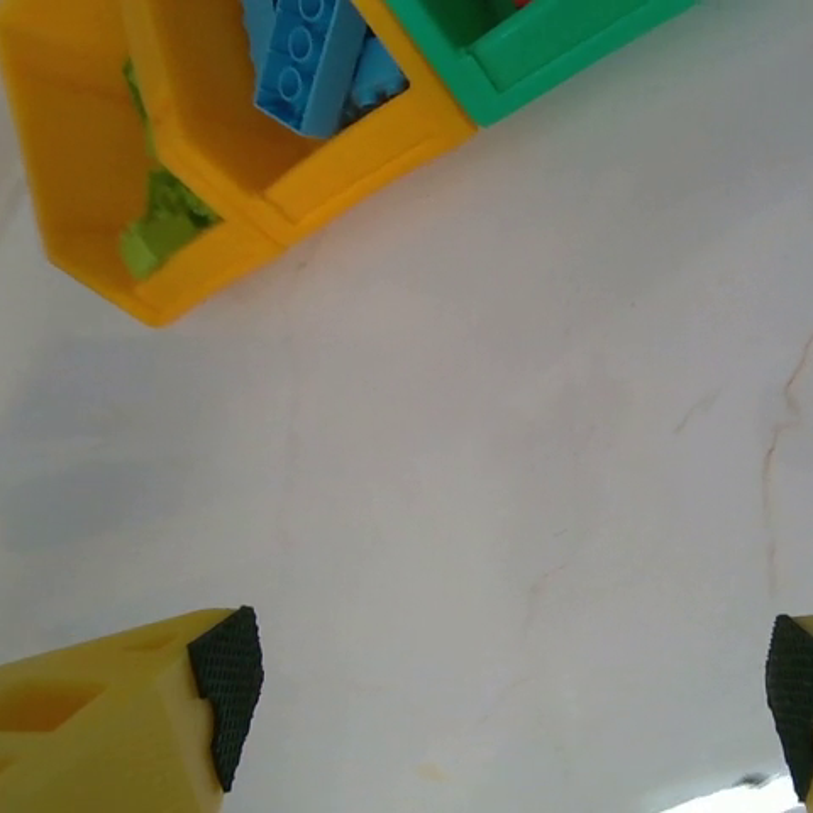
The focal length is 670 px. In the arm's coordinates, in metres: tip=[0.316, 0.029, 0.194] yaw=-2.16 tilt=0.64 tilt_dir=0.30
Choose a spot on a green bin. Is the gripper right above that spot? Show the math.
Green bin: at (498, 58)
Going straight down, the gripper lands at: (754, 465)
Offset right in the picture ≈ -0.086 m
Offset up in the picture ≈ 0.149 m
Picture right, in the arm's axes = (cos(yaw), sin(yaw)) = (cos(-2.16), sin(-2.16)) = (-0.556, -0.831)
Picture up, in the arm's axes = (-sin(yaw), cos(yaw)) = (0.831, -0.556)
Move = offset right × picture right + offset up × picture up = -0.086 × (-0.556, -0.831) + 0.149 × (0.831, -0.556) = (0.172, -0.011) m
New position = tip + move = (0.316, 0.029) + (0.172, -0.011) = (0.488, 0.018) m
Distance to move = √(0.172² + (-0.011)²) = 0.172 m
Lined up (within 0.02 m)? 0.172 ≥ 0.02, so no
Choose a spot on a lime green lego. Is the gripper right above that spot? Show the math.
Lime green lego: at (178, 215)
Going straight down, the gripper lands at: (754, 465)
Offset right in the picture ≈ -0.294 m
Offset up in the picture ≈ 0.115 m
Picture right, in the arm's axes = (cos(yaw), sin(yaw)) = (cos(-2.16), sin(-2.16)) = (-0.556, -0.831)
Picture up, in the arm's axes = (-sin(yaw), cos(yaw)) = (0.831, -0.556)
Move = offset right × picture right + offset up × picture up = -0.294 × (-0.556, -0.831) + 0.115 × (0.831, -0.556) = (0.259, 0.180) m
New position = tip + move = (0.316, 0.029) + (0.259, 0.180) = (0.575, 0.209) m
Distance to move = √(0.259² + 0.180²) = 0.315 m
Lined up (within 0.02 m)? 0.315 ≥ 0.02, so no
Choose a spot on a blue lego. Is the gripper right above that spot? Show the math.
Blue lego: at (317, 34)
Going straight down, the gripper lands at: (754, 465)
Offset right in the picture ≈ -0.164 m
Offset up in the picture ≈ 0.170 m
Picture right, in the arm's axes = (cos(yaw), sin(yaw)) = (cos(-2.16), sin(-2.16)) = (-0.556, -0.831)
Picture up, in the arm's axes = (-sin(yaw), cos(yaw)) = (0.831, -0.556)
Move = offset right × picture right + offset up × picture up = -0.164 × (-0.556, -0.831) + 0.170 × (0.831, -0.556) = (0.232, 0.042) m
New position = tip + move = (0.316, 0.029) + (0.232, 0.042) = (0.548, 0.071) m
Distance to move = √(0.232² + 0.042²) = 0.236 m
Lined up (within 0.02 m)? 0.236 ≥ 0.02, so no
